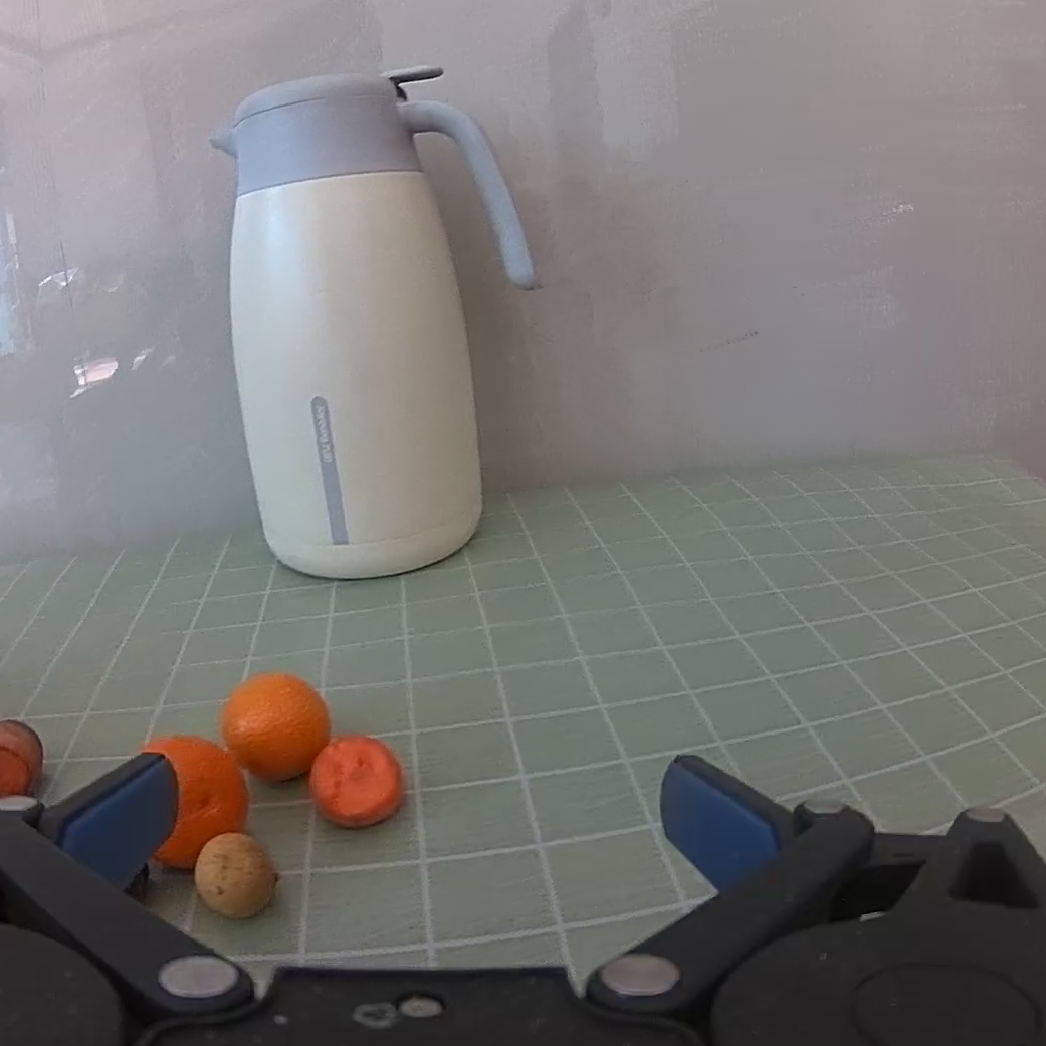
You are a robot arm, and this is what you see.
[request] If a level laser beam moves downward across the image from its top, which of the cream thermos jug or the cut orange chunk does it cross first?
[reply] the cream thermos jug
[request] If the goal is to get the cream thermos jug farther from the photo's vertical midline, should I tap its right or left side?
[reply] right
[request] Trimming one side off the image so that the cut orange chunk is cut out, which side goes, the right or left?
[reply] left
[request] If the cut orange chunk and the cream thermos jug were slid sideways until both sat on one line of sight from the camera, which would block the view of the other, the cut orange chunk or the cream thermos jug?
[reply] the cut orange chunk
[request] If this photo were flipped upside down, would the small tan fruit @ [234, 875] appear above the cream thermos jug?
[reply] yes
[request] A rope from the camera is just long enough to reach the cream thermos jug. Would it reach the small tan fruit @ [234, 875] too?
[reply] yes
